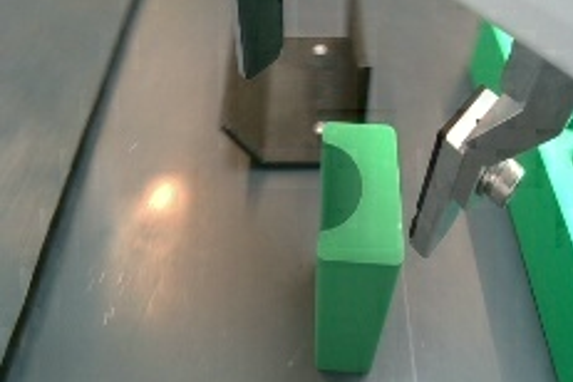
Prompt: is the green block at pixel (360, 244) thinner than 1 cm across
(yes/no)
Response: No

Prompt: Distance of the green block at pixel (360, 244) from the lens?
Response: Around 159 mm.

